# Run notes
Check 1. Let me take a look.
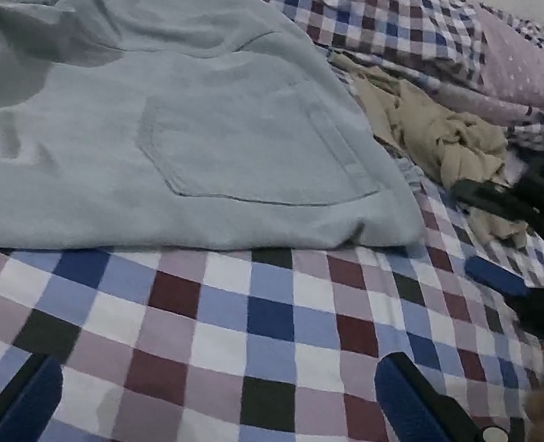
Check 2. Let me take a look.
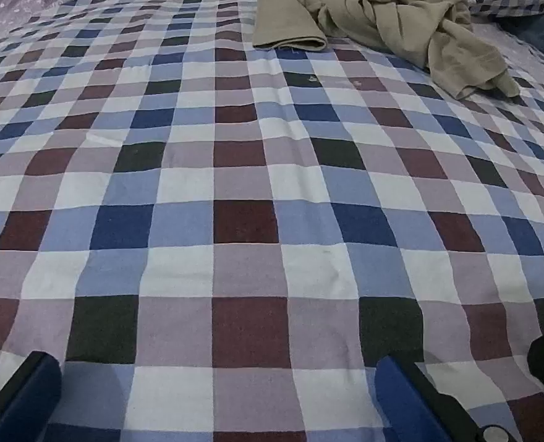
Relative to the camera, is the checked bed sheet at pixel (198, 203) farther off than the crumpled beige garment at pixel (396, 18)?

no

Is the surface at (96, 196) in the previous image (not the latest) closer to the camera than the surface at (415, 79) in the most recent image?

yes

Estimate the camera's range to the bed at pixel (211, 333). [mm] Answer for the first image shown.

170 mm

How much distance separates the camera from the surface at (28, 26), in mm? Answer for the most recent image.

397 mm

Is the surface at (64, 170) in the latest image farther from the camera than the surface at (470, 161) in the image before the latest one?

no

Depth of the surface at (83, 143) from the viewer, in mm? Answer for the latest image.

190 mm

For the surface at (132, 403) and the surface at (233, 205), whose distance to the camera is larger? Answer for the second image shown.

the surface at (233, 205)

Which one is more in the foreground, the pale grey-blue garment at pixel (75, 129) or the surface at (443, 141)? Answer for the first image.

the pale grey-blue garment at pixel (75, 129)

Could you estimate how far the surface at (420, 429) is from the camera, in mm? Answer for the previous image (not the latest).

79 mm

